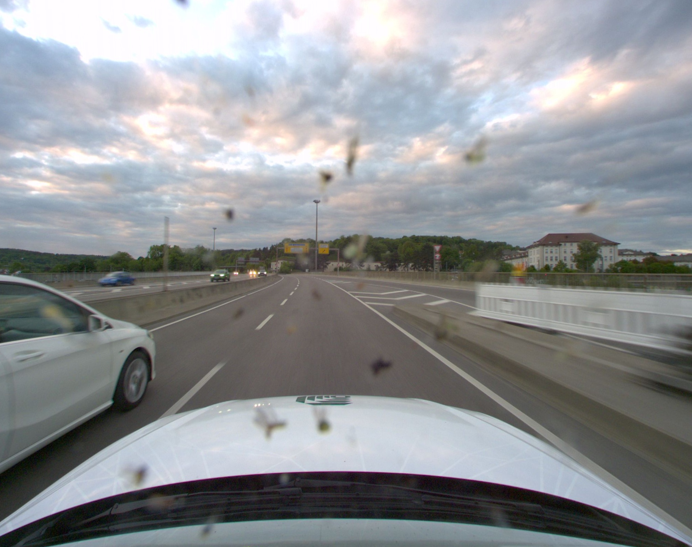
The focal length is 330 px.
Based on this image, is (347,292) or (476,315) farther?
(347,292)

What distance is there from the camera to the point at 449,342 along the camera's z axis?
682 centimetres

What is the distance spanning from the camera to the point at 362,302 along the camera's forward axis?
52.2ft

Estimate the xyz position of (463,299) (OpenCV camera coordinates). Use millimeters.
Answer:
(5544, 1211, 16483)

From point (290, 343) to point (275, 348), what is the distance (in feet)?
1.68

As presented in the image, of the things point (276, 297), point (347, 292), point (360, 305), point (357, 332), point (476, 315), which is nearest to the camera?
point (357, 332)

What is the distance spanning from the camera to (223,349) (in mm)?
6458

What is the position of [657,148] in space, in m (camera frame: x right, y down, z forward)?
(2.62, -1.05, 3.05)

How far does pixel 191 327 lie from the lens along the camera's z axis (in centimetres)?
891

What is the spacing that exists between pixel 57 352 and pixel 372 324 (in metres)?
7.52

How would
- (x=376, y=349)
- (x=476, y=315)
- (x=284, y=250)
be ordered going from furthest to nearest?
(x=284, y=250)
(x=476, y=315)
(x=376, y=349)

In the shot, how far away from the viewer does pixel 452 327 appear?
7110mm

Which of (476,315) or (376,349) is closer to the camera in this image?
(376,349)

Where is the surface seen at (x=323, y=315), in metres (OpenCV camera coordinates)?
(-0.79, 1.40, 11.35)

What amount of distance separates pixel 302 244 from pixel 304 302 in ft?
203

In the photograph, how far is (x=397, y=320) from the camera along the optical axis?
10149 millimetres

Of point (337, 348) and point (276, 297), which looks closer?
point (337, 348)

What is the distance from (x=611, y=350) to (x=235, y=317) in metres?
9.57

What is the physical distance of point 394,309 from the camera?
38.3 ft

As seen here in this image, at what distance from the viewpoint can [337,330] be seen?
8.51 m

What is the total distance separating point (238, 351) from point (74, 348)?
12.1 feet

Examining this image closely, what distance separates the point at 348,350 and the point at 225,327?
13.7 ft

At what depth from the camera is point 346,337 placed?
756 cm
